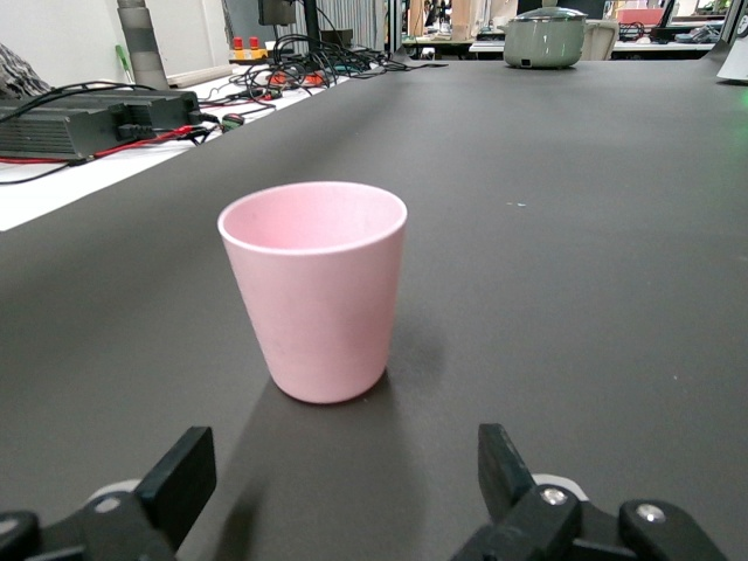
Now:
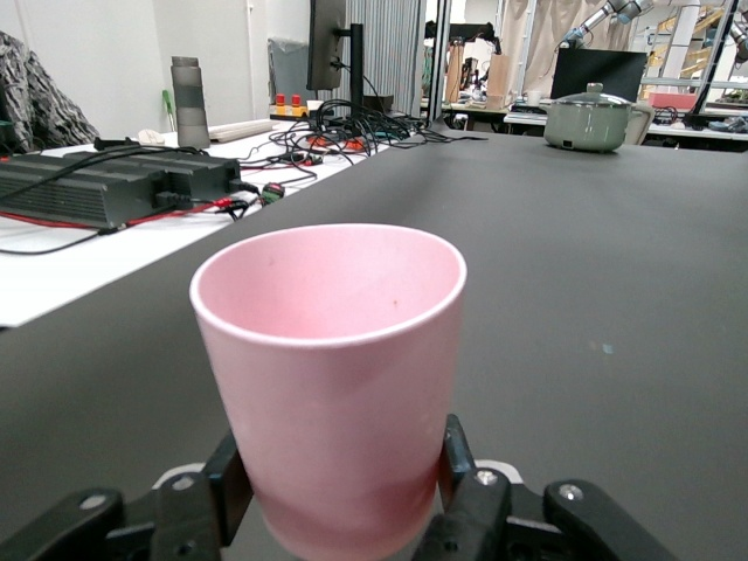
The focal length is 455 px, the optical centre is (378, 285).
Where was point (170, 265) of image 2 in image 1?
[138, 181]
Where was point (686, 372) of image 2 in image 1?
[586, 215]
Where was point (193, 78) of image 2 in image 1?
[142, 20]
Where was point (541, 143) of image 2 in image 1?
[501, 65]
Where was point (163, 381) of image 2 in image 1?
[140, 252]
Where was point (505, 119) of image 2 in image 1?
[471, 49]
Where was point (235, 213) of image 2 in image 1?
[197, 139]
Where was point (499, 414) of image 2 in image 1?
[422, 250]
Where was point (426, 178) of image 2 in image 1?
[382, 100]
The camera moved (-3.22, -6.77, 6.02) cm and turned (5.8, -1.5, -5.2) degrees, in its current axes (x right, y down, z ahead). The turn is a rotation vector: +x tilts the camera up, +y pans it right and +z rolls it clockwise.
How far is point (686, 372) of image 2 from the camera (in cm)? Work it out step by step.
Match in image 1: (586, 215)
Lens distortion: small
Without the rotation = (586, 215) rotated by (-5.8, 1.5, 5.2) degrees = (602, 281)
Parallax in y = 281 - 372 = -91 px
Pixels from centre = 281 - 285 = -4 px
Depth = (focal length * move down - pixels from centre * move ahead) / parallax = (455 * (-6.77) - (-4) * 6.02) / (-91) = (-3080.35 - (-24.08)) / (-91) = -3056.27 / (-91) = 33.6 cm
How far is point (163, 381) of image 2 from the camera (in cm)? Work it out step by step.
Match in image 1: (140, 252)
Lens distortion: small
Without the rotation = (140, 252) rotated by (-5.8, 1.5, 5.2) degrees = (158, 278)
Parallax in y = 278 - 381 = -103 px
Pixels from centre = 278 - 285 = -7 px
Depth = (focal length * move down - pixels from centre * move ahead) / parallax = (455 * (-6.77) - (-7) * 6.02) / (-103) = (-3080.35 - (-42.14)) / (-103) = -3038.21 / (-103) = 29.5 cm
